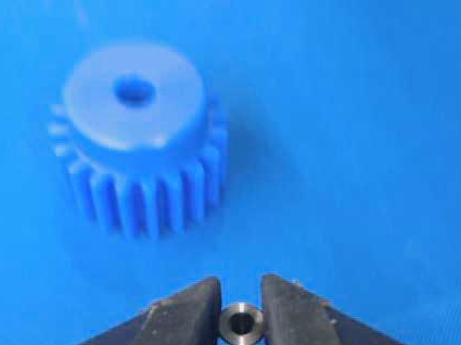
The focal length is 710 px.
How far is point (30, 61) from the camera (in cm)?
31.0
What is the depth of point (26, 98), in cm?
29.8
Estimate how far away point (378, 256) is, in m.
0.265
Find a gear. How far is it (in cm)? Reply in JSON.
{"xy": [137, 129], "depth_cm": 23.2}
